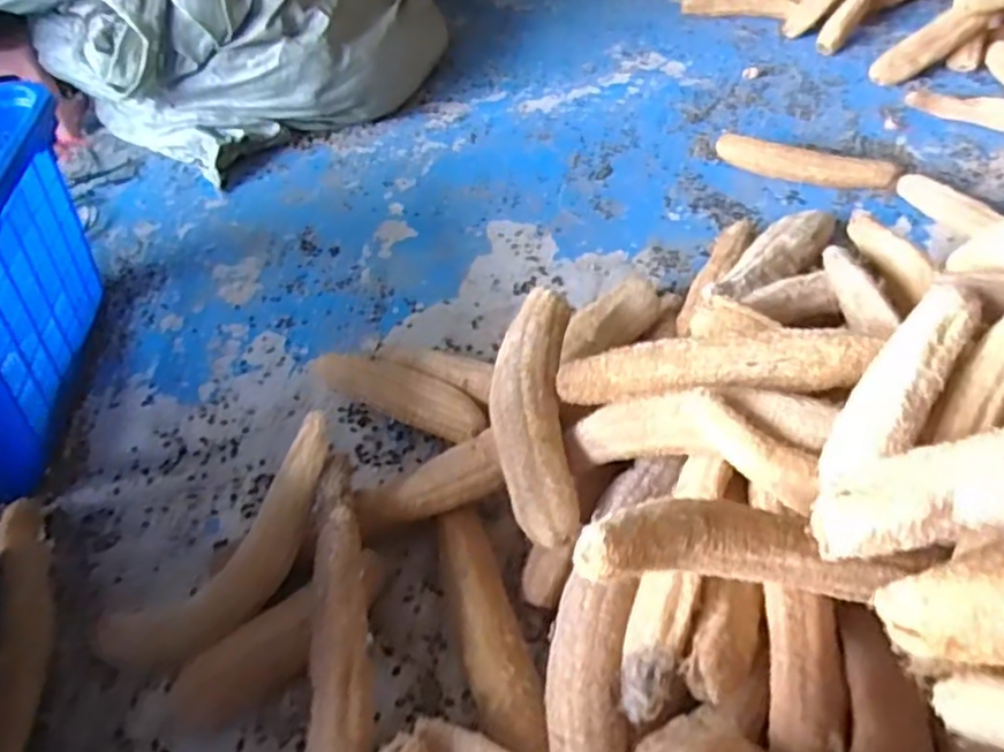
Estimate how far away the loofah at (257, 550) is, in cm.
84.9
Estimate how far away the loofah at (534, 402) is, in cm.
92.0
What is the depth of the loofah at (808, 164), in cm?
148.3
